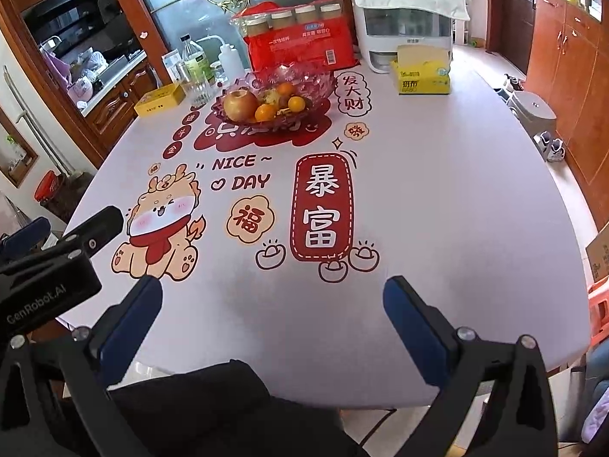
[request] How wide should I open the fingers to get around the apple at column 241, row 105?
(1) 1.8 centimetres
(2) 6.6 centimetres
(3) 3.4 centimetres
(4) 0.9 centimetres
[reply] 2
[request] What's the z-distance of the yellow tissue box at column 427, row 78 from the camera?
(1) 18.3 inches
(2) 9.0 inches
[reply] 1
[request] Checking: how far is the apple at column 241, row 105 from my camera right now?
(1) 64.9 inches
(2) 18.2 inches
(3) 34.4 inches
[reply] 2
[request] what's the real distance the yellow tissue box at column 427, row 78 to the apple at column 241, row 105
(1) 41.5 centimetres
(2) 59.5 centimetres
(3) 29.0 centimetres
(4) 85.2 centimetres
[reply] 1
